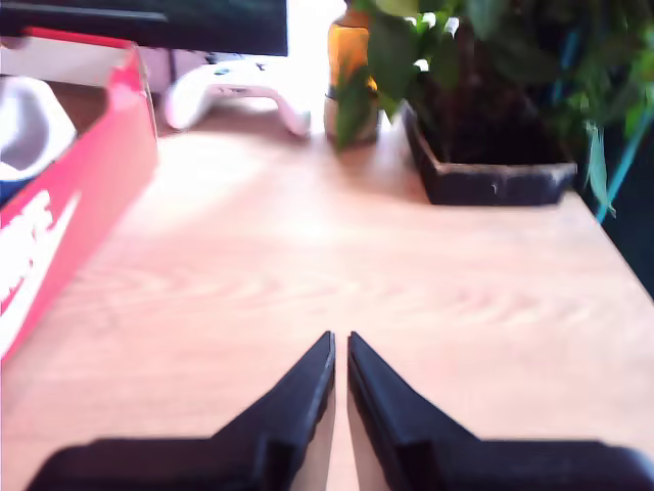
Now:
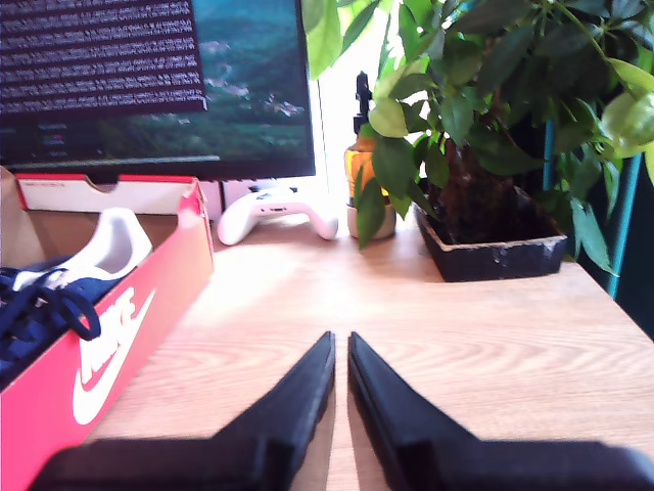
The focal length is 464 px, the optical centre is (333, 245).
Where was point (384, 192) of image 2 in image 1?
[372, 84]
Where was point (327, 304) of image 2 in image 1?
[295, 221]
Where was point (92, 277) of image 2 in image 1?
out of view
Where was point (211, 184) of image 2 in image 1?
[154, 50]
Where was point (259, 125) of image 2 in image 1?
out of view
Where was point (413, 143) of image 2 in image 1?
[419, 28]
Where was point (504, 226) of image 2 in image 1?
[503, 142]
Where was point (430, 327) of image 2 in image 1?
[413, 262]
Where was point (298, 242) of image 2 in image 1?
[263, 136]
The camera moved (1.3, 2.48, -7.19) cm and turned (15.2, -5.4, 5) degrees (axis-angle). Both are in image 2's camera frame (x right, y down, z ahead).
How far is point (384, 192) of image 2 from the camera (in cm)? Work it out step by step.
Match in image 1: (372, 84)
Lens distortion: small
Corrected for the turn = (372, 84) rotated by (-15.2, 5.4, -5) degrees = (405, 208)
Shift in x = 405 - 384 = 21 px
Pixels from centre = 405 - 333 = 72 px
Depth = (focal length × move right - pixels from centre × move ahead) / shift = (464 × 1.3 - 72 × (-7.19)) / 21 = (603.2 - (-517.68)) / 21 = 1120.88 / 21 = 53.4 cm
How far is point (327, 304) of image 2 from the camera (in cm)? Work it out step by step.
Match in image 1: (295, 221)
Lens distortion: small
Corrected for the turn = (295, 221) rotated by (-15.2, 5.4, -5) degrees = (342, 347)
Shift in y = 347 - 304 = 43 px
Pixels from centre = 347 - 245 = 102 px
Depth = (focal length × move down - pixels from centre × move ahead) / shift = (464 × 2.48 - 102 × (-7.19)) / 43 = (1150.72 - (-733.38)) / 43 = 1884.1 / 43 = 43.8 cm
